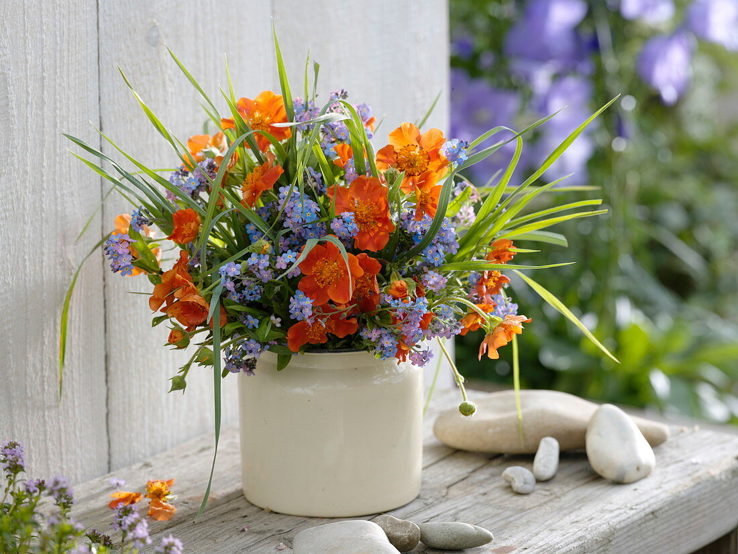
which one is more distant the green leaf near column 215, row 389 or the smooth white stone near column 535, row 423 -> Of the green leaf near column 215, row 389 and the smooth white stone near column 535, row 423, the one sitting further away is the smooth white stone.
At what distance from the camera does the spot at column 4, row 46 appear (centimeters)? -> From the viewpoint of this photo, the spot at column 4, row 46 is 79.1 centimeters away.
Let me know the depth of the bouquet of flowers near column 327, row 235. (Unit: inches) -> The z-distance from the camera to the bouquet of flowers near column 327, row 235 is 28.8 inches.
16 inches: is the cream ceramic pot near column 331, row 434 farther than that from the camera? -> Yes.
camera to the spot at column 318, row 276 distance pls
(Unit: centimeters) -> The camera is separated from the spot at column 318, row 276 by 72.4 centimeters.
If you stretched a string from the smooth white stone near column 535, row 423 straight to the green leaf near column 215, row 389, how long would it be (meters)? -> The estimated distance from the green leaf near column 215, row 389 to the smooth white stone near column 535, row 423 is 0.289 meters.
